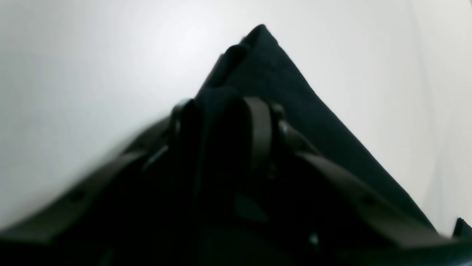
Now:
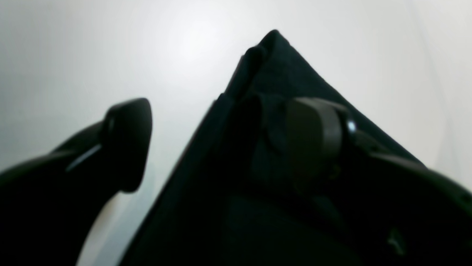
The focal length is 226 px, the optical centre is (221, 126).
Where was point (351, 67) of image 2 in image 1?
[356, 101]
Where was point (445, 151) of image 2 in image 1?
[433, 193]
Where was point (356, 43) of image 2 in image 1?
[363, 75]
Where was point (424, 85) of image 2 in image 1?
[420, 124]
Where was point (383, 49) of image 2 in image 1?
[387, 83]
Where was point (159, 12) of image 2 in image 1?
[145, 12]
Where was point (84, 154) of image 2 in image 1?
on the gripper
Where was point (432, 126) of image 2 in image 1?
[424, 167]
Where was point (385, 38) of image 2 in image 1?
[390, 71]
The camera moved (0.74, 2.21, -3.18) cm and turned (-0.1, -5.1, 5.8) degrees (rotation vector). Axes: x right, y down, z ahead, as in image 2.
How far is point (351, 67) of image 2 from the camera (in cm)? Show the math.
Match in image 1: (356, 101)
Lens distortion: small
Without the rotation = (356, 101) rotated by (0.1, 5.1, -5.8) degrees = (381, 84)
Parallax in x = 381 - 351 = 30 px
Pixels from centre = 381 - 221 = 160 px
Depth = (focal length · move right - pixels from centre · move ahead) / parallax = (226 · 0.74 - 160 · (-3.18)) / 30 = (167.24 - (-508.8)) / 30 = 676.04 / 30 = 22.5 cm
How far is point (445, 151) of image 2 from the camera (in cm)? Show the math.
Match in image 1: (433, 193)
Lens distortion: small
Without the rotation = (433, 193) rotated by (0.1, 5.1, -5.8) degrees = (481, 174)
Parallax in x = 481 - 445 = 36 px
Pixels from centre = 481 - 221 = 260 px
Depth = (focal length · move right - pixels from centre · move ahead) / parallax = (226 · 0.74 - 260 · (-3.18)) / 36 = (167.24 - (-826.8)) / 36 = 994.04 / 36 = 27.6 cm
